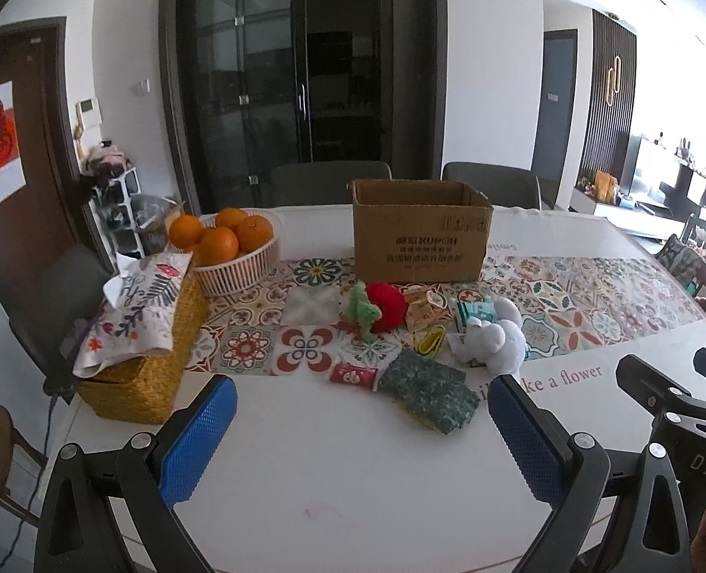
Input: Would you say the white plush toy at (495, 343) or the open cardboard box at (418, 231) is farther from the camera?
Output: The open cardboard box
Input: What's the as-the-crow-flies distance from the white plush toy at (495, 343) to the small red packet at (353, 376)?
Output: 184 mm
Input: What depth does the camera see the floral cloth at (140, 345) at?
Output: 266 mm
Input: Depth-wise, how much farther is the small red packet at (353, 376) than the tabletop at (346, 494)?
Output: 109 mm
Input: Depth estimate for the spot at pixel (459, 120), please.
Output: 1404 mm
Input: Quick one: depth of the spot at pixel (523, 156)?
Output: 1503 mm
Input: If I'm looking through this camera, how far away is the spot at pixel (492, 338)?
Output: 350 mm
